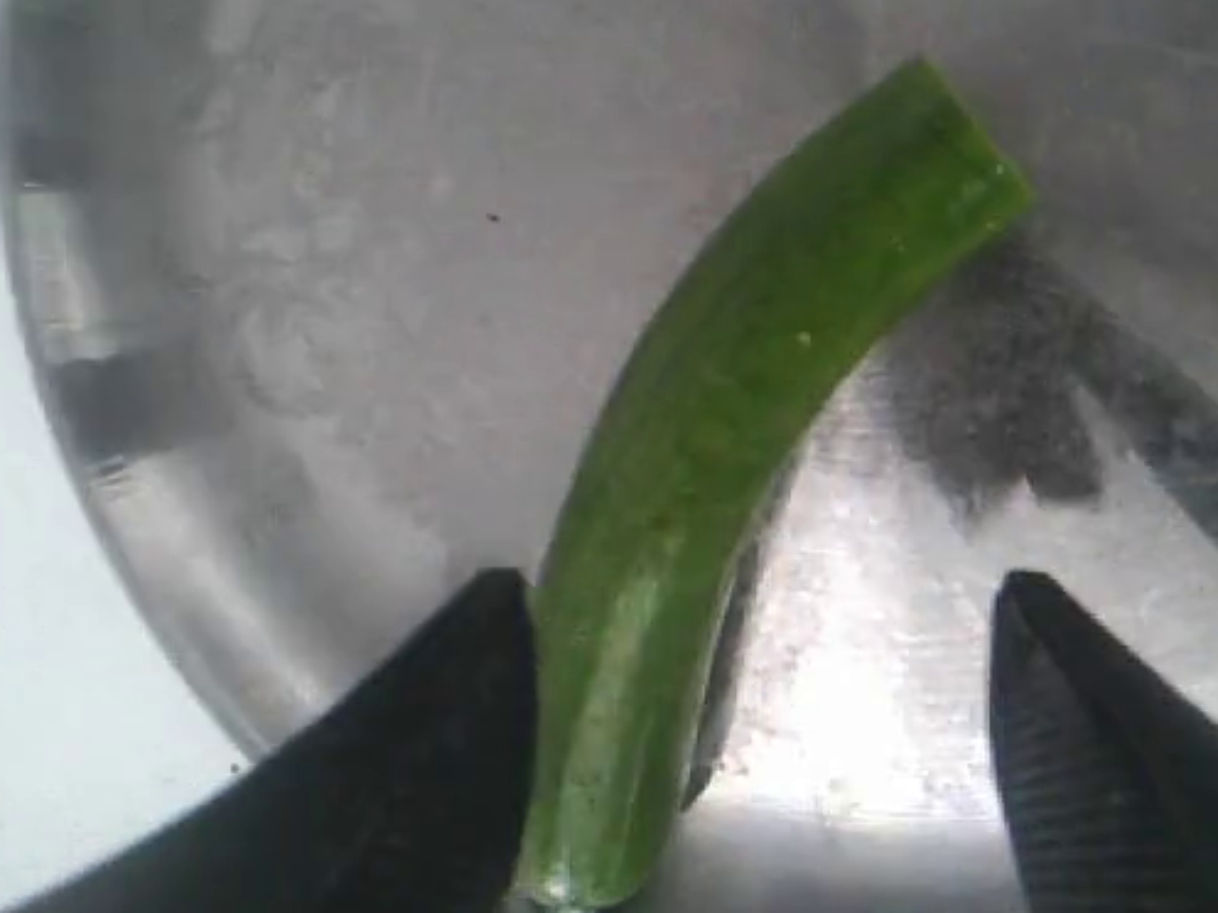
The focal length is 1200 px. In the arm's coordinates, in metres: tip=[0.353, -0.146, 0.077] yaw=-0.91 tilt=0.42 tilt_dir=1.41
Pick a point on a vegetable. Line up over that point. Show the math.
Vegetable: pixel (895, 187)
Spot straight below the gripper: (874, 533)
Gap right in the picture ≈ 0.007 m
Gap up in the picture ≈ 0.048 m
Picture right, in the arm's axes = (cos(yaw), sin(yaw)) = (cos(-0.91), sin(-0.91)) = (0.614, -0.790)
Picture up, in the arm's axes = (-sin(yaw), cos(yaw)) = (0.790, 0.614)
Move = gap right × picture right + gap up × picture up = 0.007 × (0.614, -0.790) + 0.048 × (0.790, 0.614) = (0.042, 0.024) m
Target = tip + move = (0.353, -0.146) + (0.042, 0.024) = (0.395, -0.122) m
Distance to move = √(0.042² + 0.024²) = 0.048 m
Lined up before moving (within 0.02 m)? 0.048 ≥ 0.02, so no
